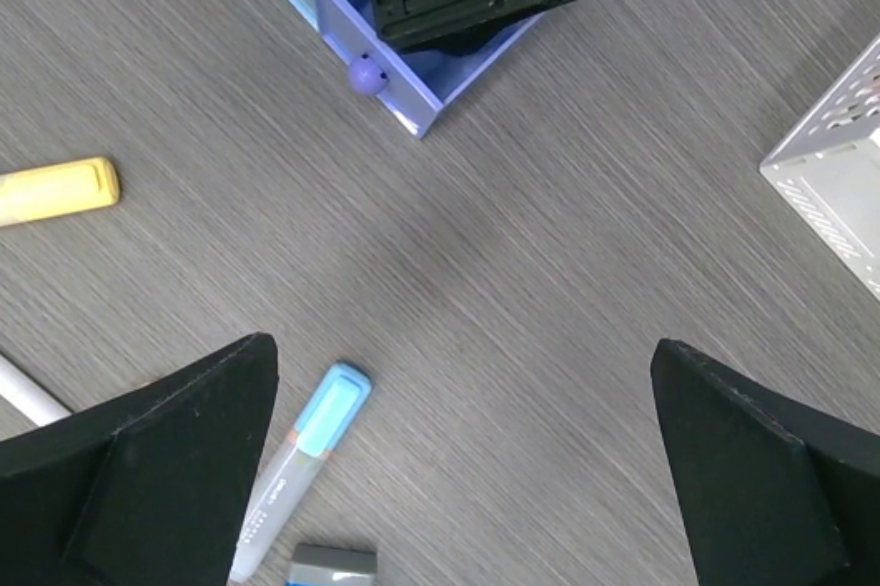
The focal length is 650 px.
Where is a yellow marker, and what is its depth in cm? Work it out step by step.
Pixel: (47, 192)
Endpoints: (21, 171), (30, 220)
Size in pixels = √((30 − 21)² + (220 − 171)²) = 50 px
Real size ≈ 2.3 cm
Distance = focal length × real size / size in pixels = 650 × 2.3 / 50 = 29.9 cm
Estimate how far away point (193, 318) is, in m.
0.327
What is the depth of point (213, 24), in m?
0.328
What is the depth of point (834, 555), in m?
0.073
